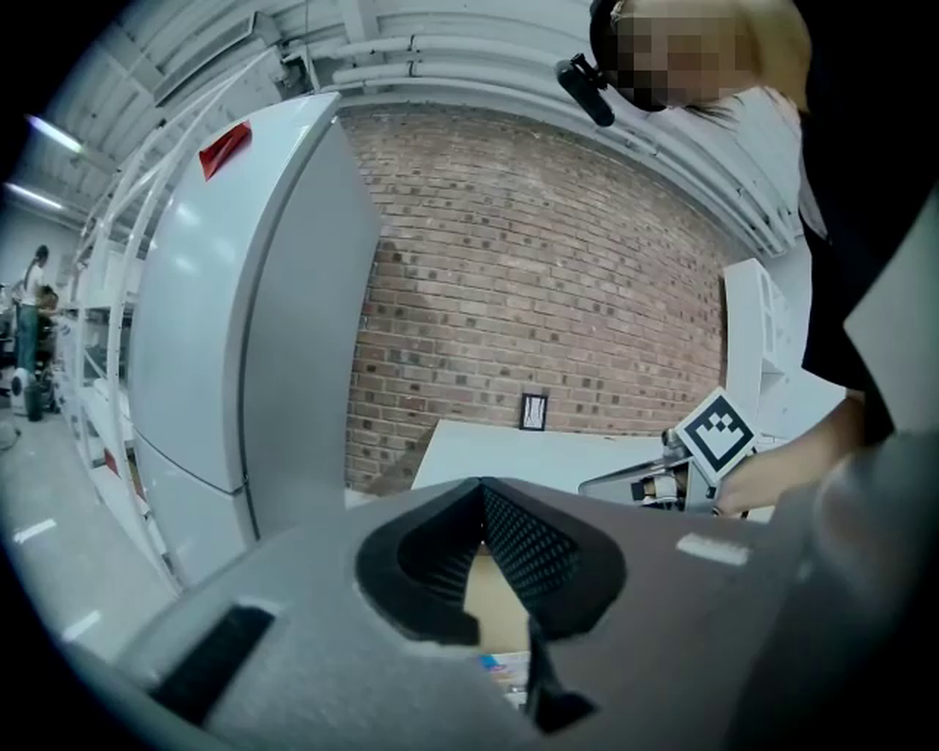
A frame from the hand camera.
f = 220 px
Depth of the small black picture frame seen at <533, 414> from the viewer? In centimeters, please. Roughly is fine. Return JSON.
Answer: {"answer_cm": 87}
